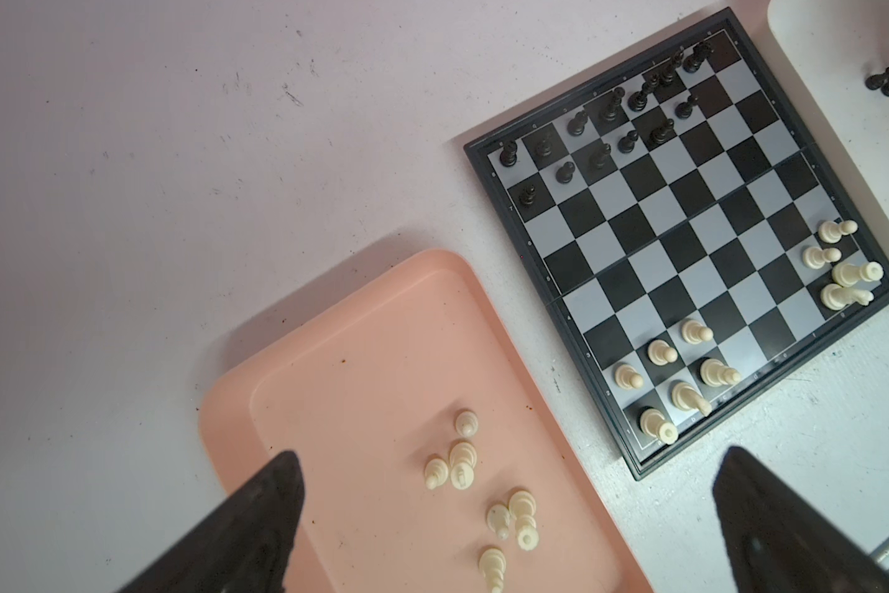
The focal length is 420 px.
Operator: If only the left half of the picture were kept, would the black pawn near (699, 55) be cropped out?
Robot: Yes.
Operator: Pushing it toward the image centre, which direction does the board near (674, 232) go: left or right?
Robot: Left.
